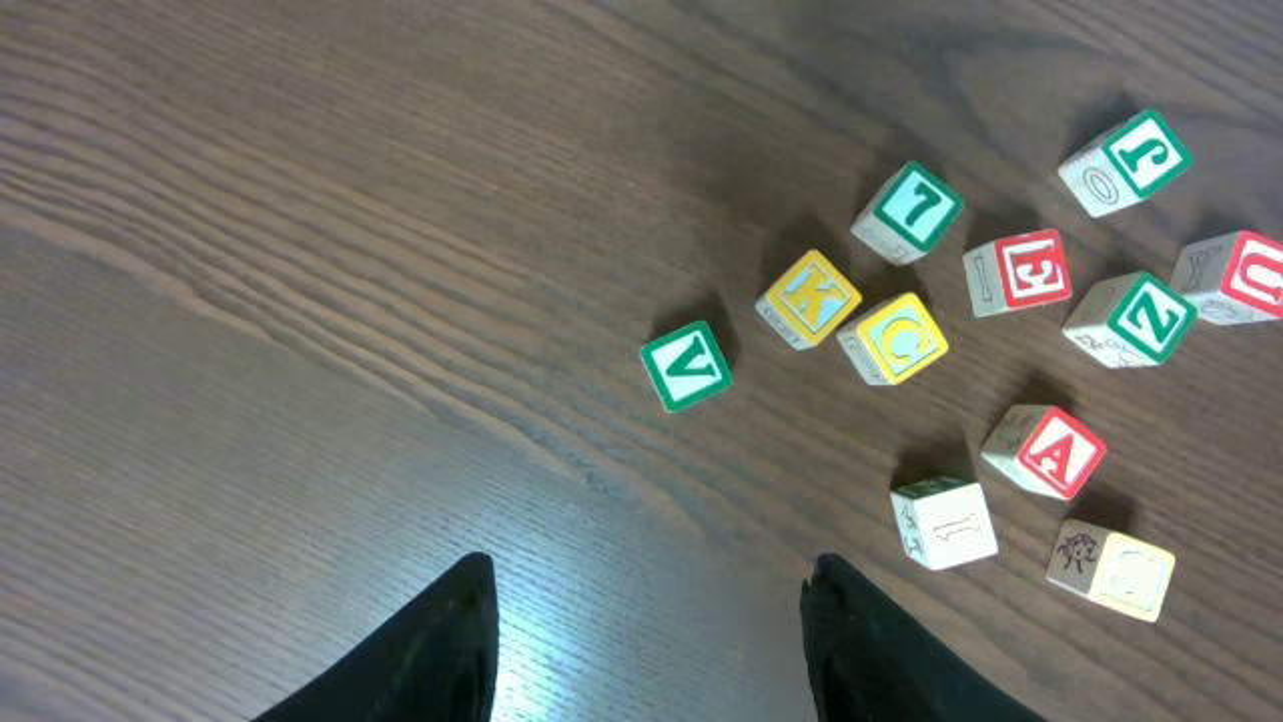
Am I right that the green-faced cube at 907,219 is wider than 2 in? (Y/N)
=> N
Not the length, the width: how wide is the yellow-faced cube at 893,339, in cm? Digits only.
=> 3.7
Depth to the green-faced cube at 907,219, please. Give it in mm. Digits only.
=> 272
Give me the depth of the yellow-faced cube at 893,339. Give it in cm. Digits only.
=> 27.1
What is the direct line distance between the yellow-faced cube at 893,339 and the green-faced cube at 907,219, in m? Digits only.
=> 0.051
